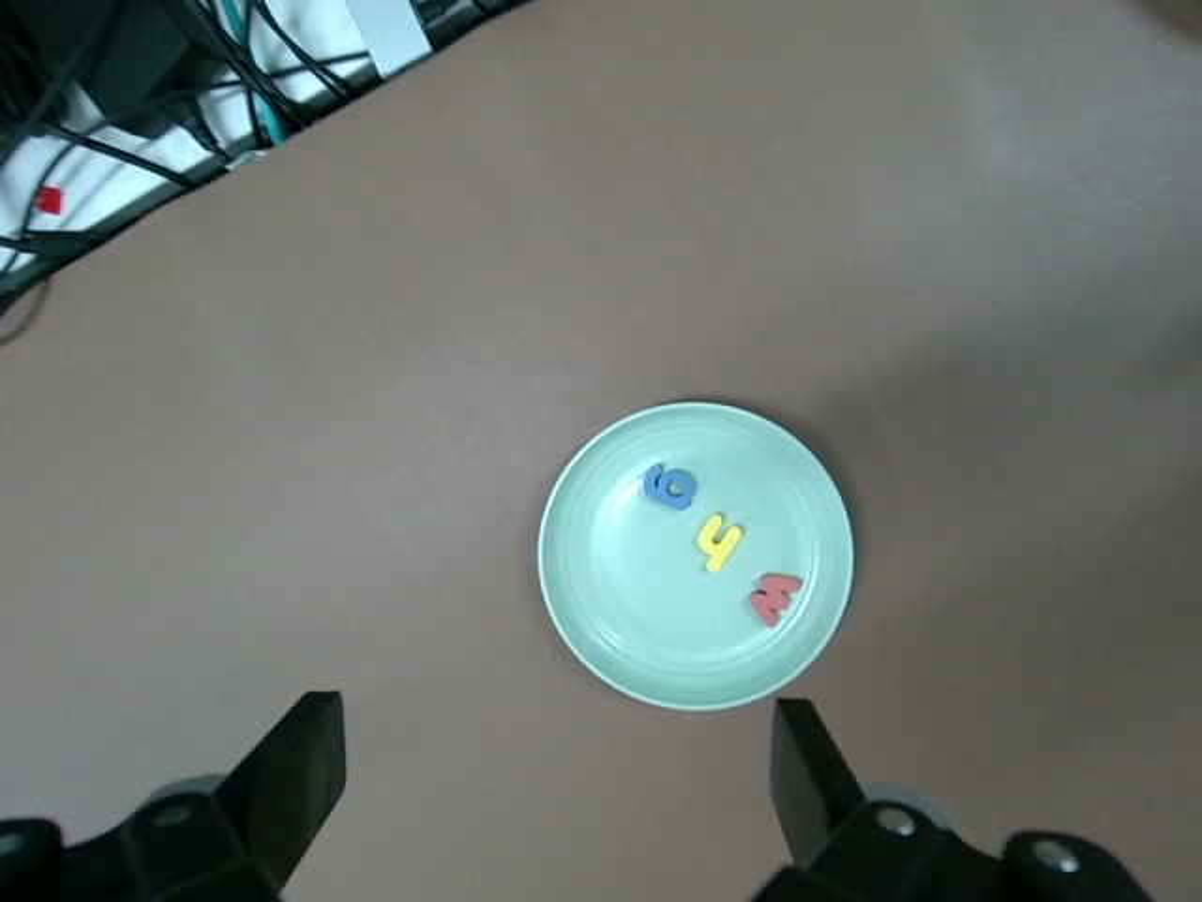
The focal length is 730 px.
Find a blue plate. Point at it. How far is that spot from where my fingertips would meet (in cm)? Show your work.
Where the fingertips would meet: at (561, 734), depth ≈ 16.4 cm
Blue plate: at (690, 619), depth ≈ 48.5 cm
Forward = object depth - fingertip depth = 48.5 - 16.4 = 32.1 cm
Right of the fingertips ≈ 6.6 cm
Down from the fingertips ≈ 4.4 cm
Straight-line distance = √(forward² + right² + down²) = √(32.1² + 6.6² + 4.4²) = 33.1 cm
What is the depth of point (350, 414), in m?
0.504
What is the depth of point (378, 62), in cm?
48.0
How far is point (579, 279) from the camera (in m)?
0.478
